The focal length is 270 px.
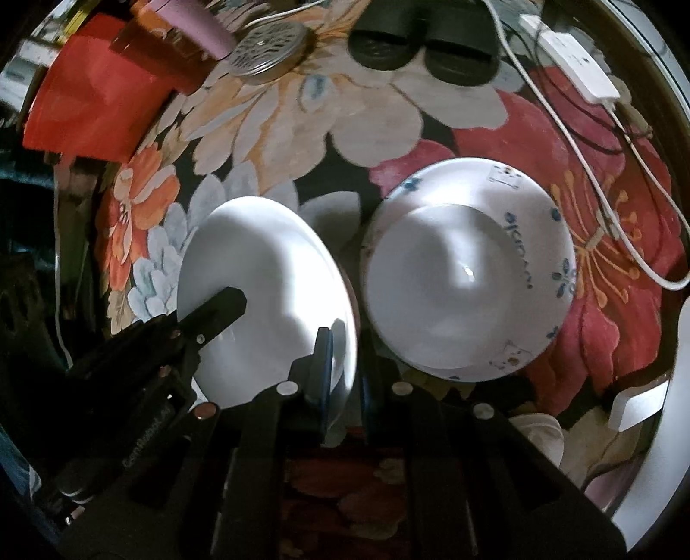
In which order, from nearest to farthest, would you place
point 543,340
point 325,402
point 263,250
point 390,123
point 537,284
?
point 325,402 → point 263,250 → point 543,340 → point 537,284 → point 390,123

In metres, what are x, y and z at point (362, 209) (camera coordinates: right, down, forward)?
(0.023, -0.069, 0.274)

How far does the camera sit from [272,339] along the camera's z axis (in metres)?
0.148

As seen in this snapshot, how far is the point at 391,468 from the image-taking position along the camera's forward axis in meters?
0.257

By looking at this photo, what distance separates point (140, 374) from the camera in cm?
8.5

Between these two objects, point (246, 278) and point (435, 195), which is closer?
point (246, 278)

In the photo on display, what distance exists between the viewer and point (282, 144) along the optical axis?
305mm

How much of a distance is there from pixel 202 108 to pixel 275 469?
0.518 metres

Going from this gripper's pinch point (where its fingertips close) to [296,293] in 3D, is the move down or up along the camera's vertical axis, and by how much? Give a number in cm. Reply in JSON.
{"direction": "up", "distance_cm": 2.7}

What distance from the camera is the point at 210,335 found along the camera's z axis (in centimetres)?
12.3

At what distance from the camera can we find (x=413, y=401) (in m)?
0.070

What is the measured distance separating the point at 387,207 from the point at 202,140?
341mm

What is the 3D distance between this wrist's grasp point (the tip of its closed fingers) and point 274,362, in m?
0.048

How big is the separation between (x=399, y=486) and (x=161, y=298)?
45.5cm

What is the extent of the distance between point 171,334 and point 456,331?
21.1 cm

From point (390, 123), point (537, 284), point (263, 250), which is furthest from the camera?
point (390, 123)

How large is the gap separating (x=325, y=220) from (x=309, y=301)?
0.539 feet

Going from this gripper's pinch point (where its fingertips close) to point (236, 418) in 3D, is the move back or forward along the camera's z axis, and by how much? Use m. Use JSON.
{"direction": "back", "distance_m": 0.064}

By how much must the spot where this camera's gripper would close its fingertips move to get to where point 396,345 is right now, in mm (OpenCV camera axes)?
(40, 15, 56)

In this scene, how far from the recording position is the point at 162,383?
8.1 centimetres

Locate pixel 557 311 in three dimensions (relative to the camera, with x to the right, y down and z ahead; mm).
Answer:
(180, 31, 165)

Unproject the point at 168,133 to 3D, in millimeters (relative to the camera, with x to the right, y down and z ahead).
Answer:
(-338, -277, 383)

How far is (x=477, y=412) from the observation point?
6.2 cm

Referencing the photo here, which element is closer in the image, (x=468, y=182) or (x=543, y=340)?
(x=543, y=340)

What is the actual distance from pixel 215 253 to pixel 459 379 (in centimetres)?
19.7

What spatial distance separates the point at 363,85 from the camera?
27.5 cm

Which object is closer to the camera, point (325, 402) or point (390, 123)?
point (325, 402)
